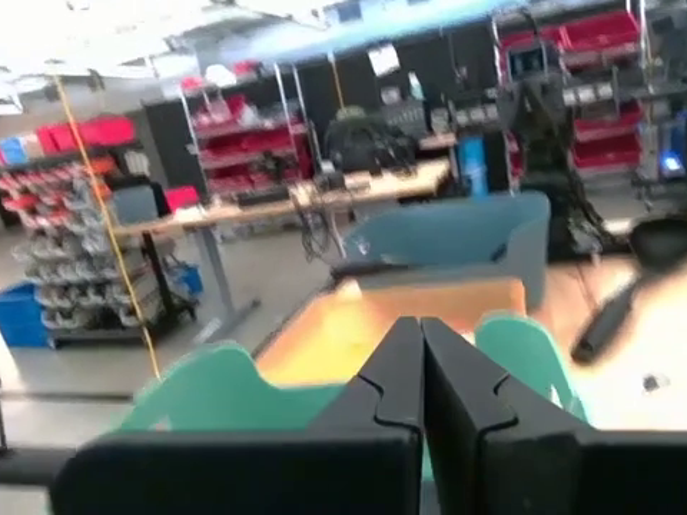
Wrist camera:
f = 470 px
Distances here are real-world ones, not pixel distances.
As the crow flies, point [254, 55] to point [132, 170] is 2.54 meters.
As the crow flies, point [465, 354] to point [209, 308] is 3.35 meters.
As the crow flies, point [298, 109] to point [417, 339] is 4.79 meters.
